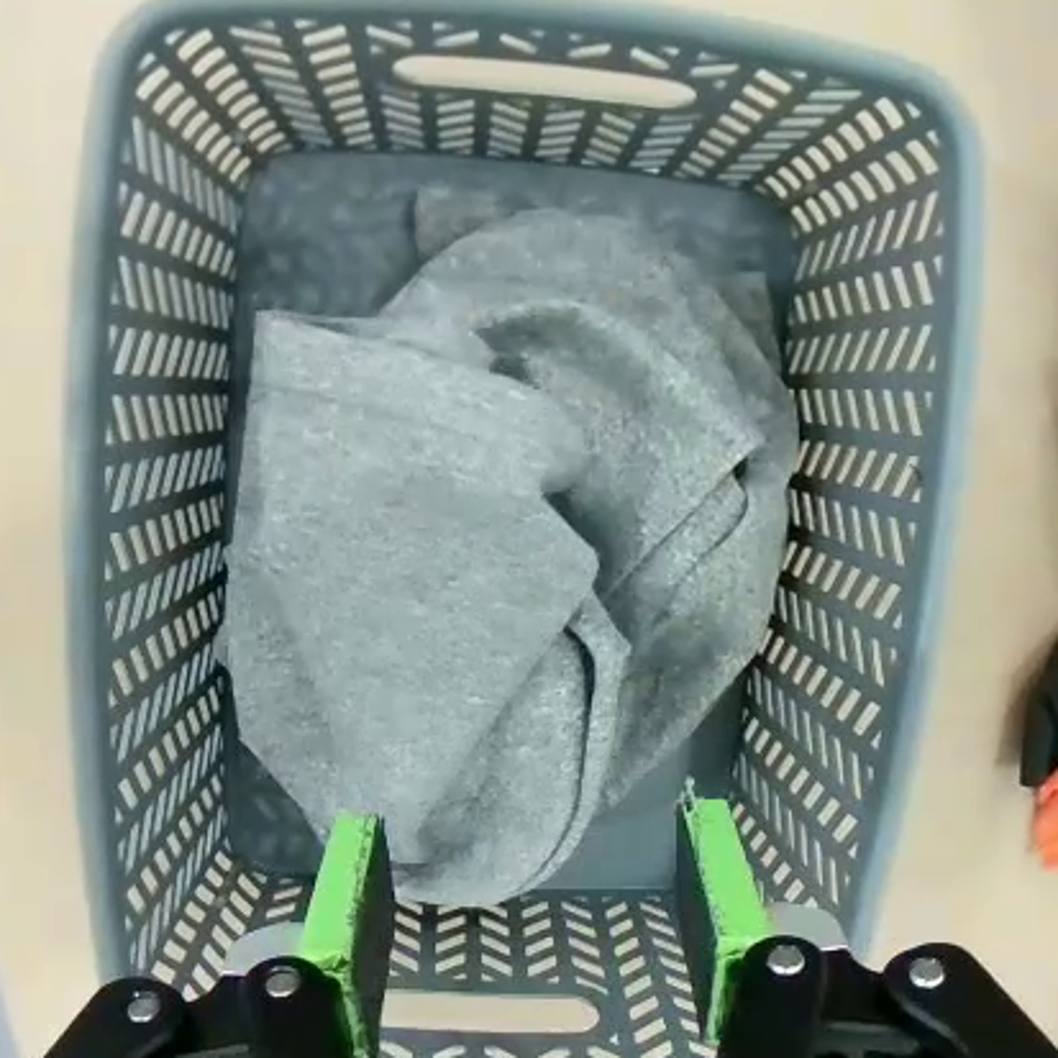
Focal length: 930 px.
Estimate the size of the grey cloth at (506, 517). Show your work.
Real size ~ 22.0 cm
Edge pixels: (452, 903), (550, 213)
Size in pixels = sqrt((550 - 452)**2 + (903 - 213)**2) = 697 px
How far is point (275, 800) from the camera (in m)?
0.357
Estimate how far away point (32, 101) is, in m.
0.301
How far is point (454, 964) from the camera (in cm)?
31.6
